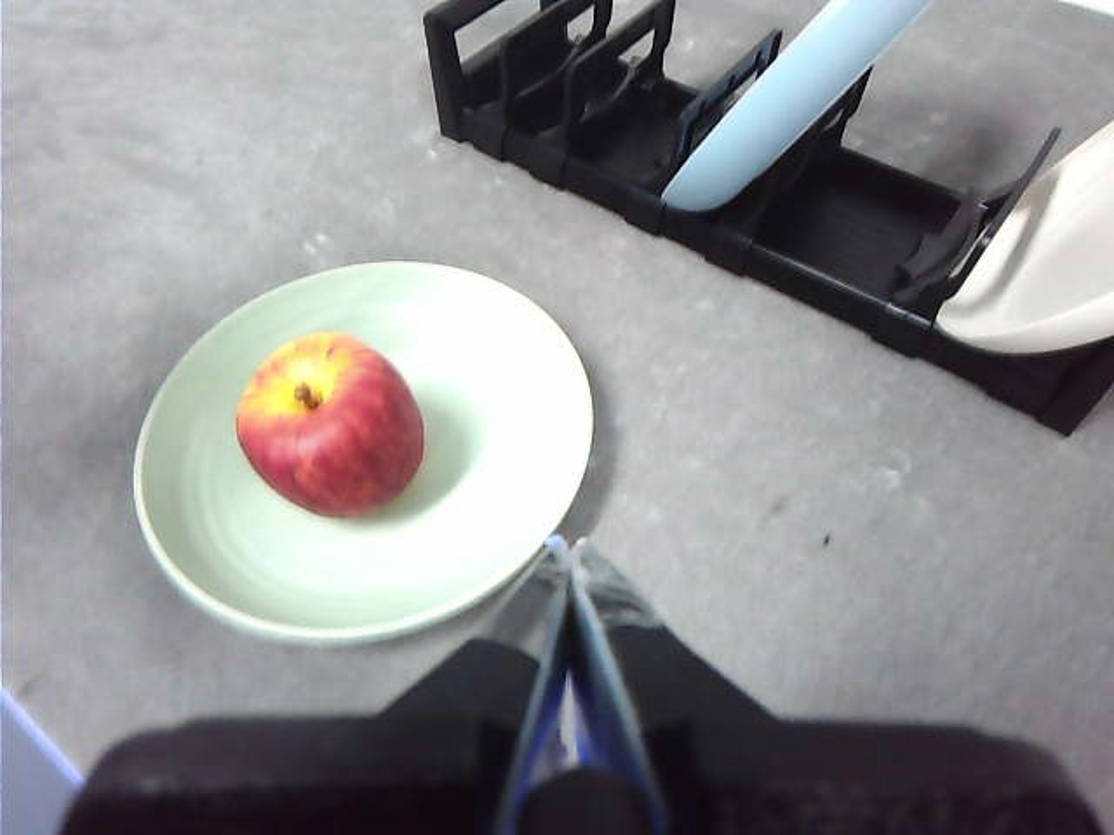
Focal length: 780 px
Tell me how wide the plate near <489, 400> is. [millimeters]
197 millimeters
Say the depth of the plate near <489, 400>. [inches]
15.3 inches
